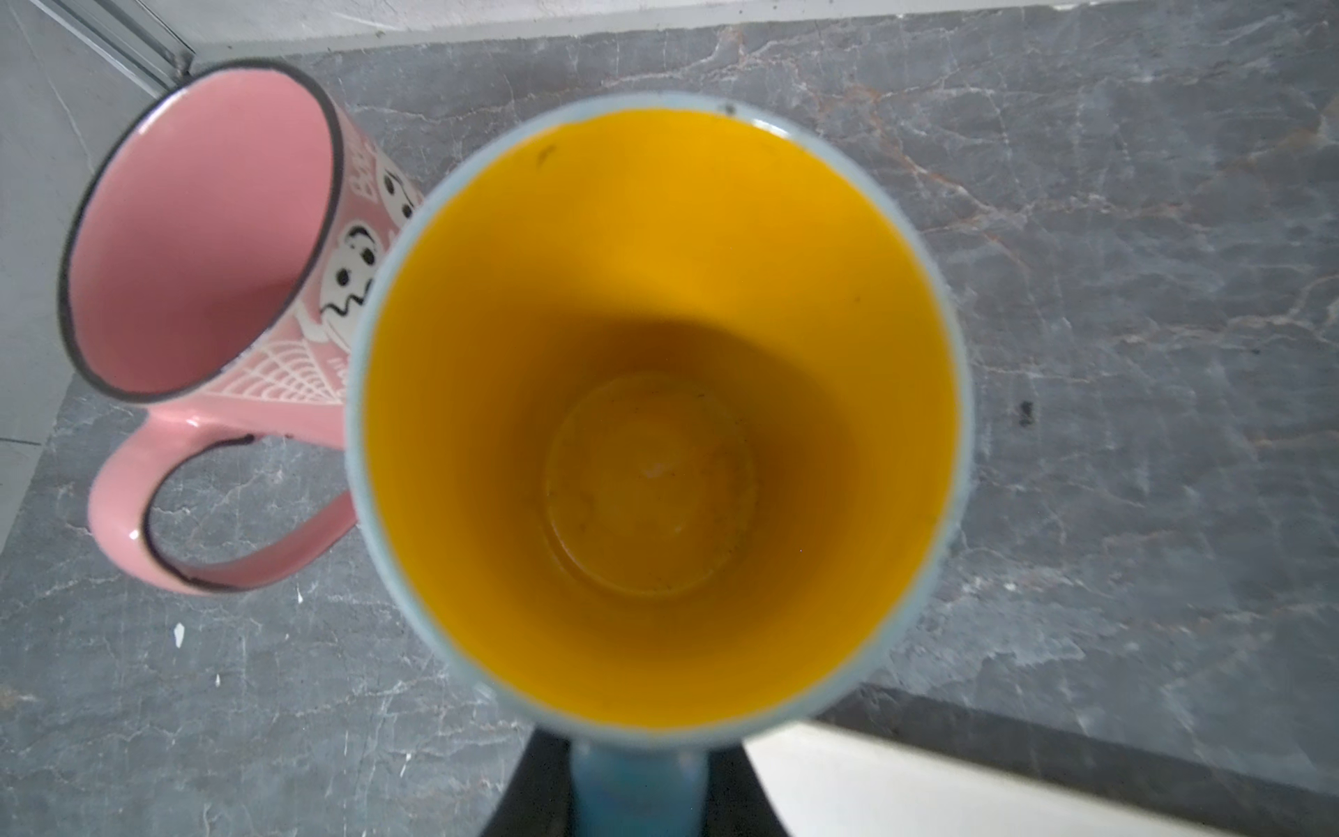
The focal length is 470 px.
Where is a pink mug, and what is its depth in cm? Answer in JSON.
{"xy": [244, 210], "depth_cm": 14.7}
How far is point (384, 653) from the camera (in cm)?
20.7
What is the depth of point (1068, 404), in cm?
17.1
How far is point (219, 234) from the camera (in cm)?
14.7
